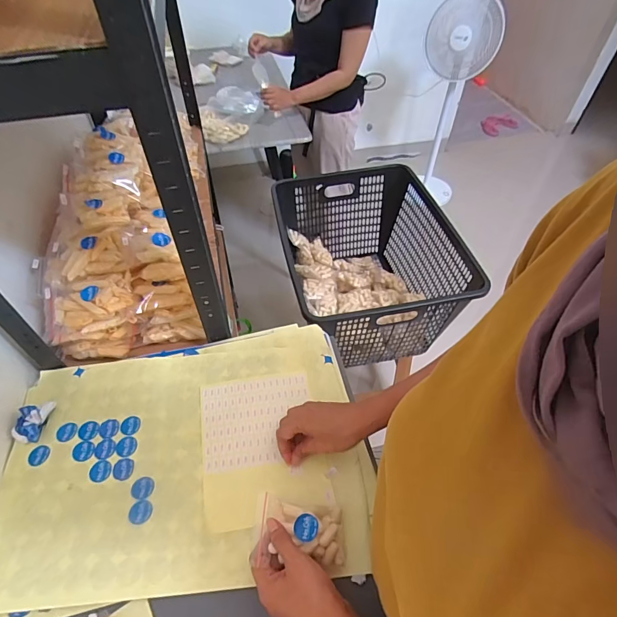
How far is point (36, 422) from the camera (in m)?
0.532
